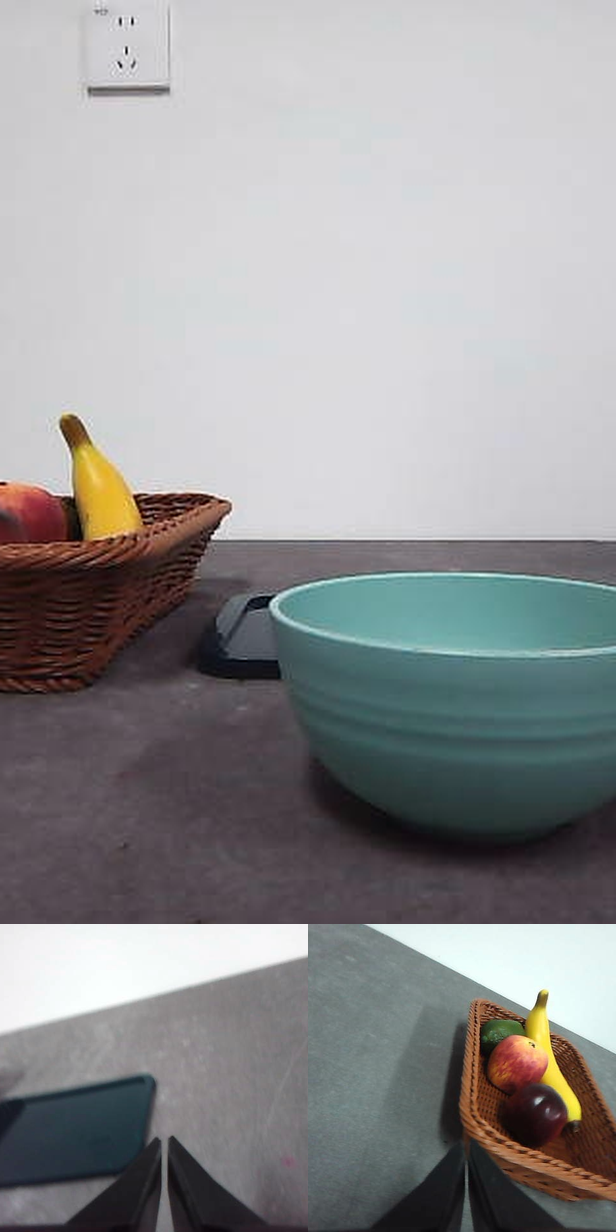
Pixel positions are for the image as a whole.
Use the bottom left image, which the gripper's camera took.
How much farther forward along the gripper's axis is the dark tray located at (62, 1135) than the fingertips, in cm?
20.0 centimeters
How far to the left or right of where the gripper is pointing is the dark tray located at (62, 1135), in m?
Left 0.124 meters
